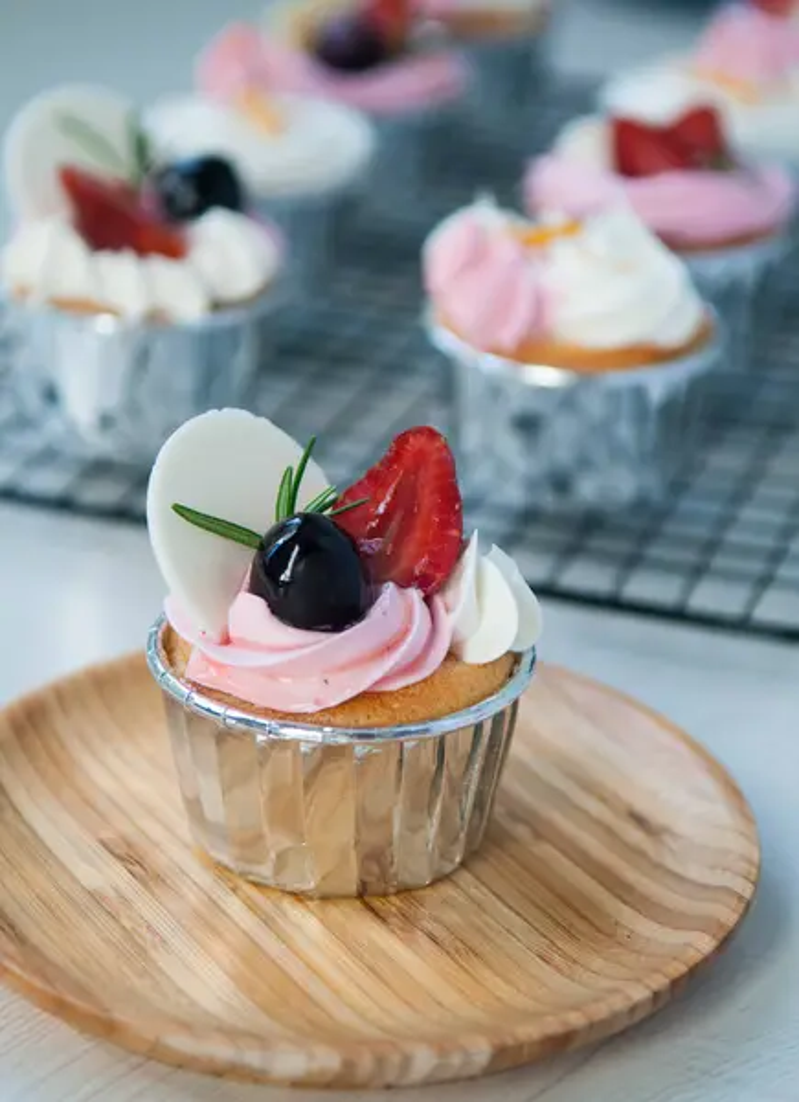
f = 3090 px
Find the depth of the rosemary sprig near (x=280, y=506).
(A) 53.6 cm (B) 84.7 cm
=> (A) 53.6 cm
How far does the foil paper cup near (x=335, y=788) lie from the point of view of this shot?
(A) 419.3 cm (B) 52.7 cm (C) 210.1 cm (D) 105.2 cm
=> (B) 52.7 cm
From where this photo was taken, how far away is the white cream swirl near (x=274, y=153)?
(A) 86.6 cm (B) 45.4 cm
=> (A) 86.6 cm
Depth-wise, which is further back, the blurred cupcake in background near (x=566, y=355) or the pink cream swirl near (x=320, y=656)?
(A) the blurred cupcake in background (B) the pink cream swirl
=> (A) the blurred cupcake in background
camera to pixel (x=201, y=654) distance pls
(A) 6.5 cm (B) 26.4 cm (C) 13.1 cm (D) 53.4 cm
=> (D) 53.4 cm
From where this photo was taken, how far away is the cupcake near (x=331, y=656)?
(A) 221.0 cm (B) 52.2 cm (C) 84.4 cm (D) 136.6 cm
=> (B) 52.2 cm
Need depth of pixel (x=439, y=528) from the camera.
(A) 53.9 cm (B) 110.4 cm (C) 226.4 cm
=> (A) 53.9 cm
